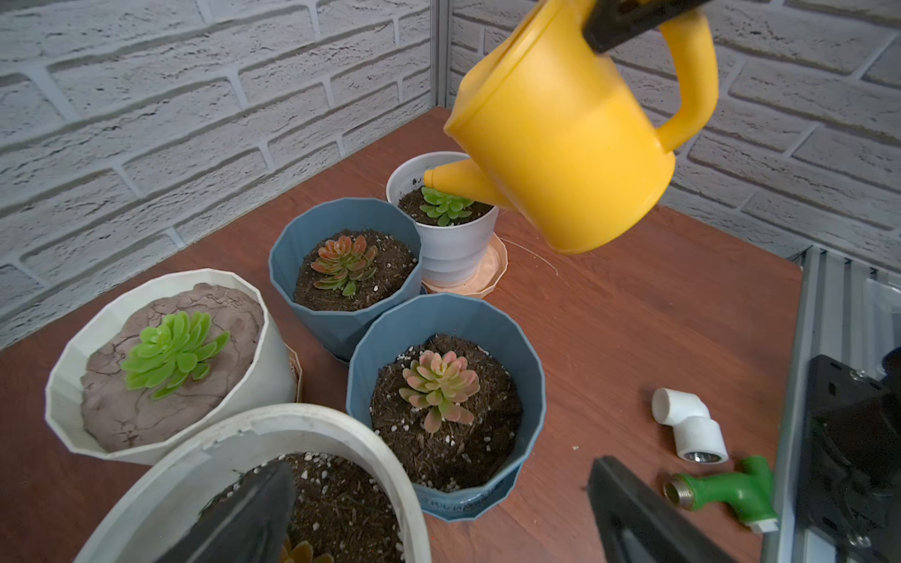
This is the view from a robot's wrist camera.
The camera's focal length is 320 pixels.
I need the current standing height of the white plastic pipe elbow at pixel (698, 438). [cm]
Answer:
I'd say 3.6 cm.
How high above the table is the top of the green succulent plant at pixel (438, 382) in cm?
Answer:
Its top is 10.0 cm up.
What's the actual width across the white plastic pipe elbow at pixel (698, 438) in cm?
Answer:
Around 3.9 cm across.
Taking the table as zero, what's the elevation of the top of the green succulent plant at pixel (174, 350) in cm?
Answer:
Its top is 13.2 cm up.
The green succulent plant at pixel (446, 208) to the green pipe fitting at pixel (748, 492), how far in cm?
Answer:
Close to 37.5 cm.
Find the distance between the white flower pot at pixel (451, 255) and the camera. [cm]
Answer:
It's roughly 34.8 cm from the lens.
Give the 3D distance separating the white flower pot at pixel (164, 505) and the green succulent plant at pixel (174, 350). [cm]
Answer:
I'd say 9.7 cm.
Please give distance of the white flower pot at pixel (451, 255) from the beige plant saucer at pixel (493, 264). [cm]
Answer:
approx 10.8 cm
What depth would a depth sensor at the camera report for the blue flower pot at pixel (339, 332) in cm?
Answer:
Around 27.0 cm.
